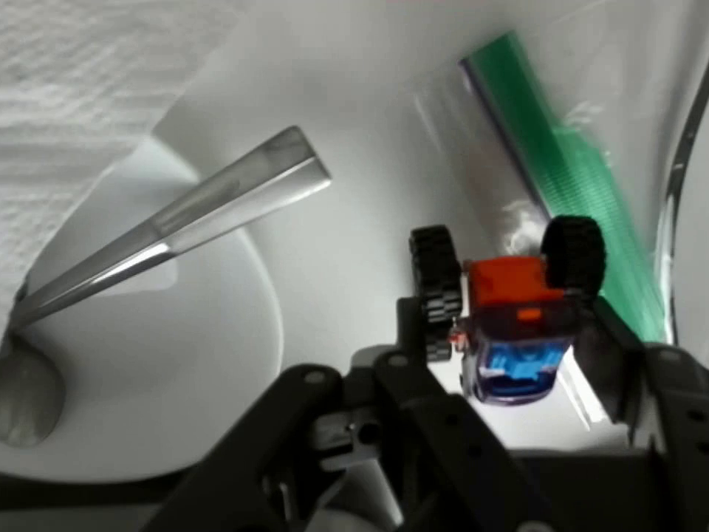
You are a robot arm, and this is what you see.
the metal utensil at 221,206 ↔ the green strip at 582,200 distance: 113 mm.
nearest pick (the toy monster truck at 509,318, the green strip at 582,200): The toy monster truck.
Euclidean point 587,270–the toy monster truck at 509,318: 24 mm.
